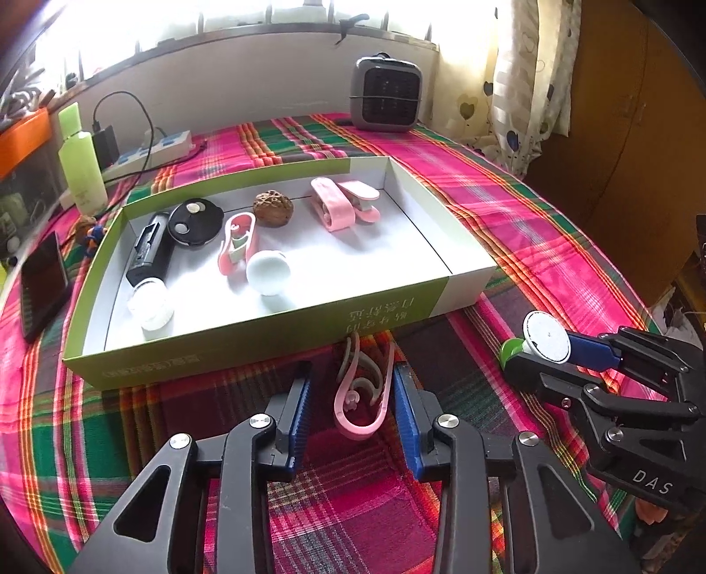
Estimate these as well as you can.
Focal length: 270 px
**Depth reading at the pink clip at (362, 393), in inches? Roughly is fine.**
5

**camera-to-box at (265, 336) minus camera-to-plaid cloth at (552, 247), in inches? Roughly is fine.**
-4

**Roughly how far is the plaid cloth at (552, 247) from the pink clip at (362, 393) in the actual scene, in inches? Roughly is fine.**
10

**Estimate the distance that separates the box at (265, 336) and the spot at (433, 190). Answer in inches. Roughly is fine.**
9

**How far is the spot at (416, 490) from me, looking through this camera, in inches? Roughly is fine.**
4

